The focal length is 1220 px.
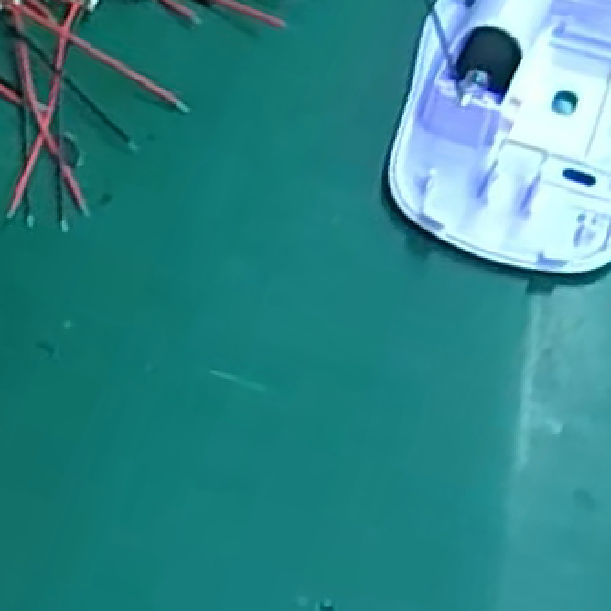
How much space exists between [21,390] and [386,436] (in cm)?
7.2

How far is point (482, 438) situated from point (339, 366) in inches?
1.23

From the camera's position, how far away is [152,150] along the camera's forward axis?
27.0 centimetres

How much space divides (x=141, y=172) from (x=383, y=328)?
0.209 ft

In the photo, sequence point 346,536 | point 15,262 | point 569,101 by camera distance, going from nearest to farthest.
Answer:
point 346,536, point 15,262, point 569,101

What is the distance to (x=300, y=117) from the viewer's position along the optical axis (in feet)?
0.92

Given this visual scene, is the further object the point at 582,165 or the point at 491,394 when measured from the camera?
the point at 582,165

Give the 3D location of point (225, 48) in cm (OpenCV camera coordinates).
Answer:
(-1.9, -6.1, 28.8)

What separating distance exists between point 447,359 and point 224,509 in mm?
55

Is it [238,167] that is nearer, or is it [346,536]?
[346,536]

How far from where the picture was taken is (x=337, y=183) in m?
0.27

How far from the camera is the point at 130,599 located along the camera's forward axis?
0.22 meters

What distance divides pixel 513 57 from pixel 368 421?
9.3 cm

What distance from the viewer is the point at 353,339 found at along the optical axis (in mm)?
250

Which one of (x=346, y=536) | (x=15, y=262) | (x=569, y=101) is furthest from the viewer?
(x=569, y=101)

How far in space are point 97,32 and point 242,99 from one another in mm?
38

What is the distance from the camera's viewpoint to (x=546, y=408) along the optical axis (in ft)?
0.80

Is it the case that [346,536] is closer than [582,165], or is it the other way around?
[346,536]

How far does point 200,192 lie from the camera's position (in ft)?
0.87

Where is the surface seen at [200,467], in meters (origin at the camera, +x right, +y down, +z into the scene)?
(-0.020, 0.031, 0.234)

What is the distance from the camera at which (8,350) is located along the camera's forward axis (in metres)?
0.24

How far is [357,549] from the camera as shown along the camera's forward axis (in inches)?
8.93

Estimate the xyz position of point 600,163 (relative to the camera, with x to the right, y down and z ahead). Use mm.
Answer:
(65, -31, 273)
